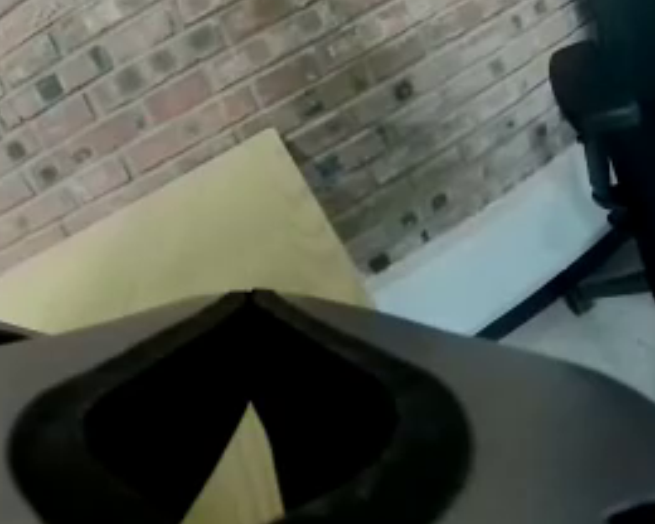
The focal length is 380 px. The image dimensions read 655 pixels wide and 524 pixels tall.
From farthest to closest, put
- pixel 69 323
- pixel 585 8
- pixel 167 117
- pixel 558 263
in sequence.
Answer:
pixel 558 263 > pixel 585 8 > pixel 167 117 > pixel 69 323

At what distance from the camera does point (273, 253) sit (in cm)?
31.6

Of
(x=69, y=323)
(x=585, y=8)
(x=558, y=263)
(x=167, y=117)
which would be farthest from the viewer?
(x=558, y=263)

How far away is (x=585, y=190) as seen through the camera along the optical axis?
84.2cm

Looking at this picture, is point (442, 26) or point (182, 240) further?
point (442, 26)

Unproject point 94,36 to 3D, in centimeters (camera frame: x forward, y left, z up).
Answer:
(43.9, 35.9, 32.3)

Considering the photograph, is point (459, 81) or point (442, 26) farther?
point (459, 81)

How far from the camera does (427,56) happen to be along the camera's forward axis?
0.604m

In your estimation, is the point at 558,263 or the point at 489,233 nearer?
the point at 489,233

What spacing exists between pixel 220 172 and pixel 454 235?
51.8 cm

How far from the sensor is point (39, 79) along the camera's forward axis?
17.69 inches

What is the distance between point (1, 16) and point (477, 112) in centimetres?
88.0

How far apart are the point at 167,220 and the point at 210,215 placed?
88mm

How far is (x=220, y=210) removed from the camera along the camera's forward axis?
42.6cm

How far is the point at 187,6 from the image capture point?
0.454 m

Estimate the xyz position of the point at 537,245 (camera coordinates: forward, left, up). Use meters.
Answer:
(0.867, -0.474, 0.011)

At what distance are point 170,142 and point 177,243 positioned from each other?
253 mm

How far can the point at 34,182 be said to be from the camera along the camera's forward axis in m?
0.544

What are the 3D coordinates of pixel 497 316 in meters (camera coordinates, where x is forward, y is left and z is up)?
(0.920, -0.387, -0.139)

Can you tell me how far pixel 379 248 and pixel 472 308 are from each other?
0.900 feet

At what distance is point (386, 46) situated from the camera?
57.4 cm

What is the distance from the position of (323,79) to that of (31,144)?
1.712ft

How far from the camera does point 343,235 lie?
29.74 inches
